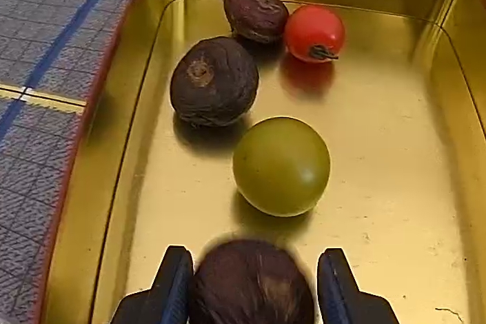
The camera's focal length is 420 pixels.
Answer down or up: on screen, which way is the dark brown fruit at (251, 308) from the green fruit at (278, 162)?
Down
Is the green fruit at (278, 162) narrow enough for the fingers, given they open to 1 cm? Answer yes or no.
No
